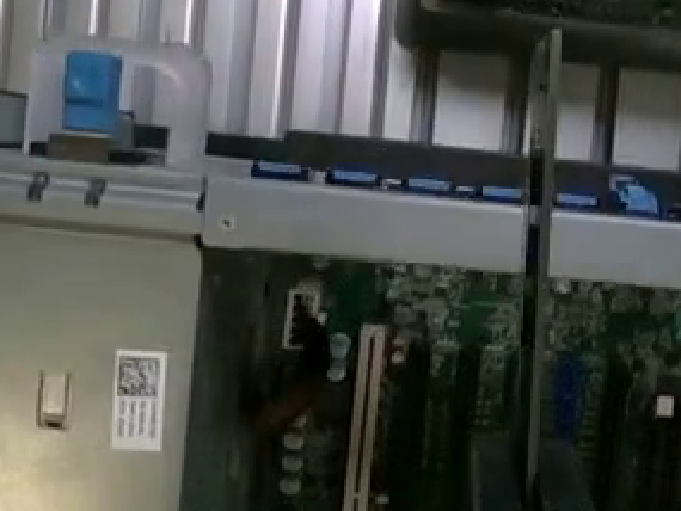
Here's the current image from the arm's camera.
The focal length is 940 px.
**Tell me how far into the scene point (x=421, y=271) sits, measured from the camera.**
roughly 15.3in

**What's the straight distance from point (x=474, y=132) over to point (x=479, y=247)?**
roughly 6.8in

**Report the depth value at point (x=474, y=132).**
roughly 15.8in

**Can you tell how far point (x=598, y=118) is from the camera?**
roughly 15.7in

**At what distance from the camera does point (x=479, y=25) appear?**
roughly 15.5in

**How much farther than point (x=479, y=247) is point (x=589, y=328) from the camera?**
roughly 6.0in

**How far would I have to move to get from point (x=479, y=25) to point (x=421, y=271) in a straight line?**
roughly 4.2in

